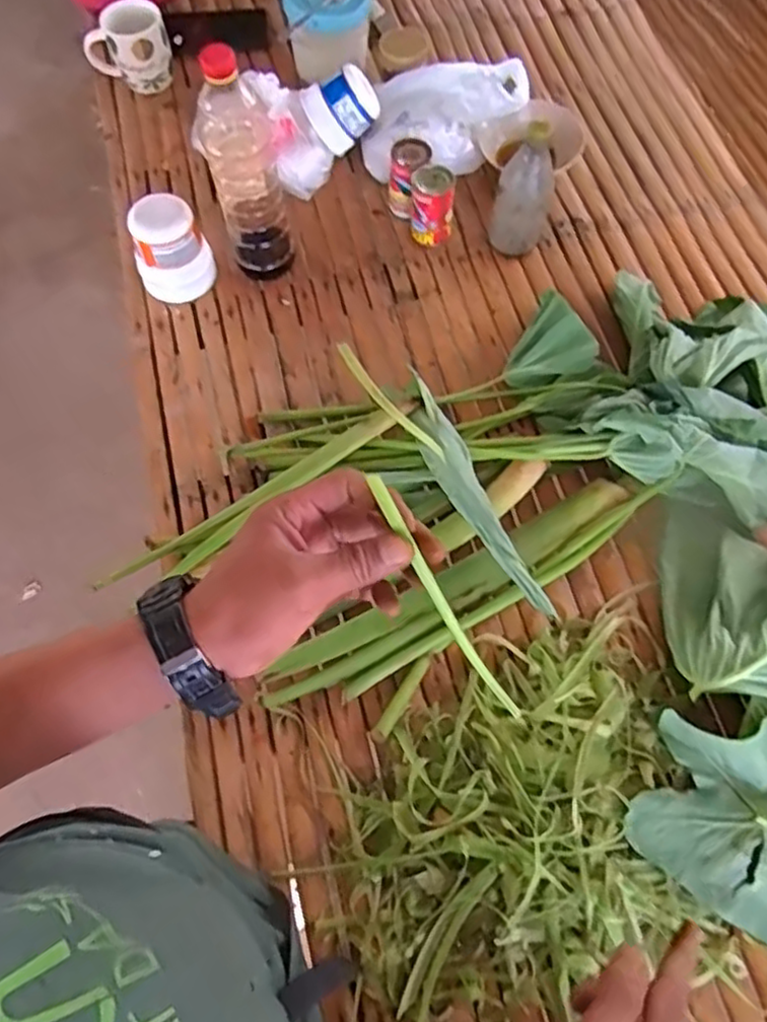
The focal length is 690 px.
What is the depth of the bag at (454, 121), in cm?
93.3
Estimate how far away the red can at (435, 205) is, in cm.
87.9
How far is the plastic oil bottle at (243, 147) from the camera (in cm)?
79.1
